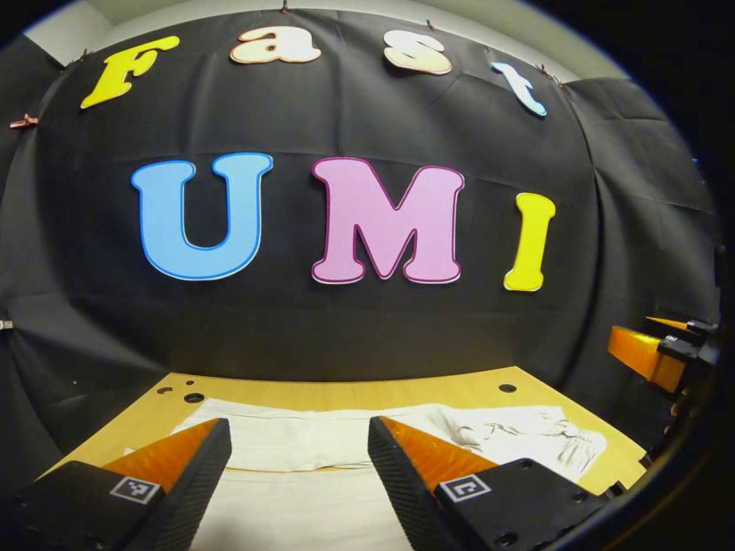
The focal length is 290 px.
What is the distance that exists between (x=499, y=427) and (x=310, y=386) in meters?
0.513

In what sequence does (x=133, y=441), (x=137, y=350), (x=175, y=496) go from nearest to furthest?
(x=175, y=496) < (x=133, y=441) < (x=137, y=350)

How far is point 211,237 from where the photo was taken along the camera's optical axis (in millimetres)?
552

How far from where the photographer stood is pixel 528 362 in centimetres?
83.8

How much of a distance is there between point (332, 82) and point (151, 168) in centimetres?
50.3

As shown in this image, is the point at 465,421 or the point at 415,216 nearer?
the point at 465,421

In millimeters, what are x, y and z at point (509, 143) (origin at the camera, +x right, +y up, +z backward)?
(434, 424, -669)

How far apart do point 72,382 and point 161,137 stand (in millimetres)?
841

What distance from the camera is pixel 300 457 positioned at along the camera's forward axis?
0.404m

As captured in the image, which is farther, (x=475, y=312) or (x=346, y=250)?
(x=475, y=312)

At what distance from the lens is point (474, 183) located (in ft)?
2.178

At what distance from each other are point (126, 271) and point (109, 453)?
499 mm

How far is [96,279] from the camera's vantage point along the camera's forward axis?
49.5 centimetres

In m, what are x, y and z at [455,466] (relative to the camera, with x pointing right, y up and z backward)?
(0.043, -0.085, -0.089)

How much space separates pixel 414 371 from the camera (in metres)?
0.761

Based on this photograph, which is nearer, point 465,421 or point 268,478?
point 268,478

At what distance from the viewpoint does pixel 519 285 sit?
0.744 metres

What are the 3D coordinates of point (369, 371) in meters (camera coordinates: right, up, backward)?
(0.014, -0.293, -0.734)

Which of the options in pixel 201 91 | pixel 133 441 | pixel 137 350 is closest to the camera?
pixel 133 441

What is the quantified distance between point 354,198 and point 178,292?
481 mm

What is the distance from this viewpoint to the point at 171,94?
1.516ft

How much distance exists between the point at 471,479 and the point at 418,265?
0.597 meters

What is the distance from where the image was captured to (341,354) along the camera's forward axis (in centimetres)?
69.8
